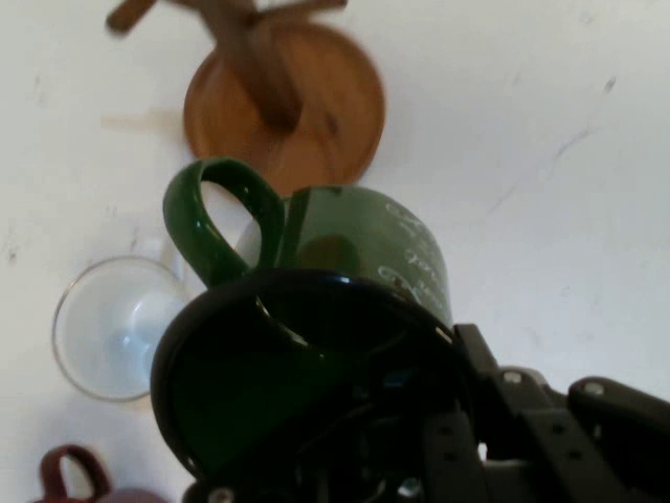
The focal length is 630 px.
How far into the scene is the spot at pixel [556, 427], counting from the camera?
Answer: about 11.1 cm
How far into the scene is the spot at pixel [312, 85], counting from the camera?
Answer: about 47.9 cm
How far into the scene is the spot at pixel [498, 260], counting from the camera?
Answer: about 43.1 cm
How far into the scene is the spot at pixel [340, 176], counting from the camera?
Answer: about 45.9 cm
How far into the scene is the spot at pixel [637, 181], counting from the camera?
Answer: about 43.2 cm
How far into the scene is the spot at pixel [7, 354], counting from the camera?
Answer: about 46.5 cm
